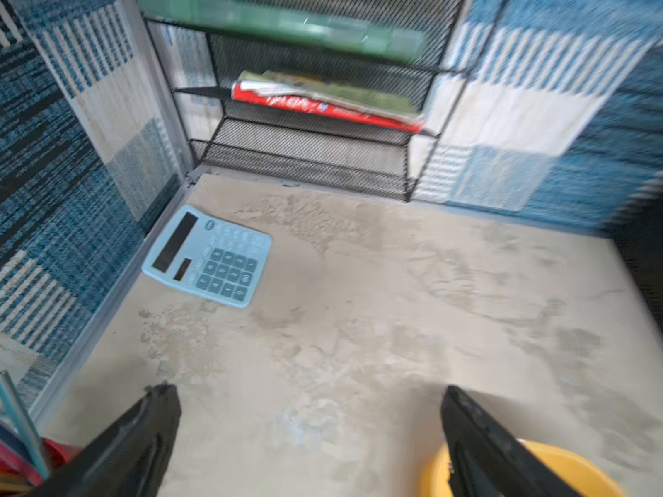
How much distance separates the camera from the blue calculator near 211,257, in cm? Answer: 39.2 cm
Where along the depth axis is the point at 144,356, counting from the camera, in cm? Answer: 32.4 cm
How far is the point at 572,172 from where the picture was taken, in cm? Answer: 46.0 cm
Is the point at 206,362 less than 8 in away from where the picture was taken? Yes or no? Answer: No
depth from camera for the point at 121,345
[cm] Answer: 32.8 cm
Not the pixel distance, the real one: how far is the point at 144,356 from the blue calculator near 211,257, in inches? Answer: 5.5 in
